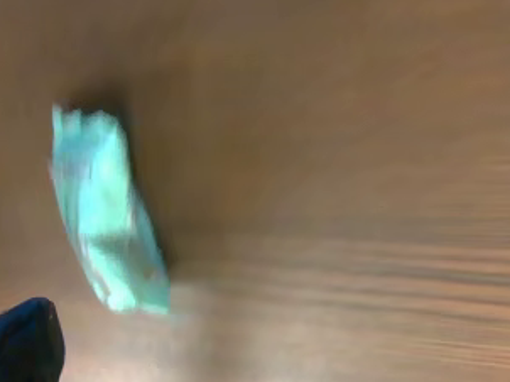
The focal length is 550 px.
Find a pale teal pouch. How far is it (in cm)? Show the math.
Pixel: (105, 217)
Endpoints: (73, 112), (134, 309)
Apparent size = sqrt((134 - 73)**2 + (309 - 112)**2) = 206 px
Real size ~ 11.7 cm
Depth = focal length * real size / apparent size = 550 * 11.7 / 206 = 31.2 cm
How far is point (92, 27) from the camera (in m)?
0.320
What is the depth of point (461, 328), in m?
0.254
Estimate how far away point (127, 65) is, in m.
0.314
